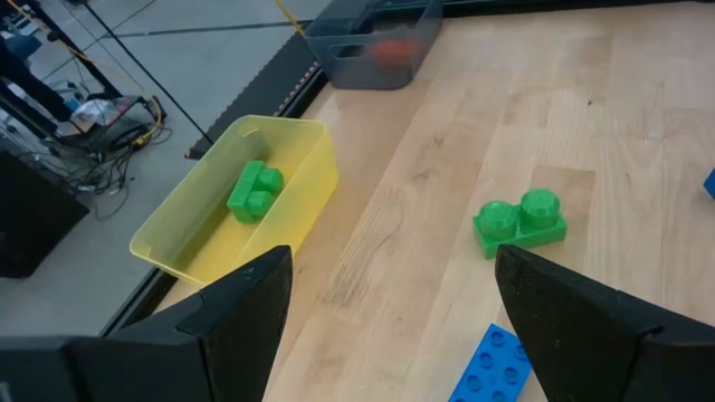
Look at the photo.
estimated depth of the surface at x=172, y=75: 286.8 cm
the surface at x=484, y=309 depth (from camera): 26.3 cm
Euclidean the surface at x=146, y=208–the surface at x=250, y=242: 188.6 cm
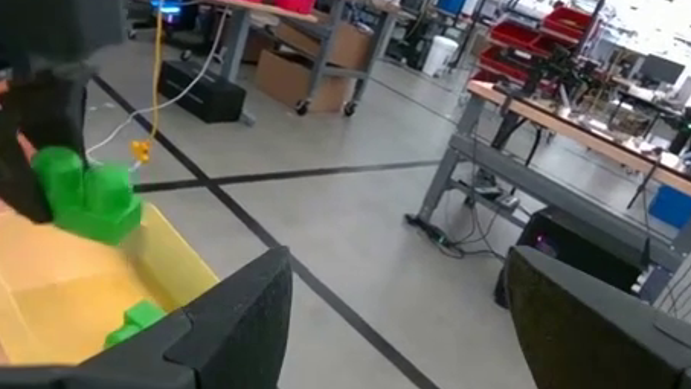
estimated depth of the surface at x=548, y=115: 211.5 cm
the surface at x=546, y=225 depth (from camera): 204.3 cm
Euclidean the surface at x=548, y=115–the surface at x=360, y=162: 137.1 cm
